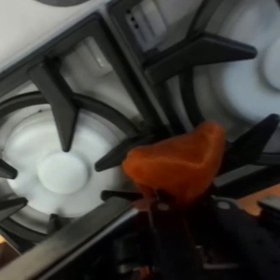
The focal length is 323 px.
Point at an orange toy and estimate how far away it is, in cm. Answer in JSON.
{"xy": [180, 163], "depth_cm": 13.0}
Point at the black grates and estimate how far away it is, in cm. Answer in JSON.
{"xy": [55, 106], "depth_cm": 15.9}
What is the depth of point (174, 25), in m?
0.153
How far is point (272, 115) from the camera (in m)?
0.164
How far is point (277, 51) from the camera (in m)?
0.150
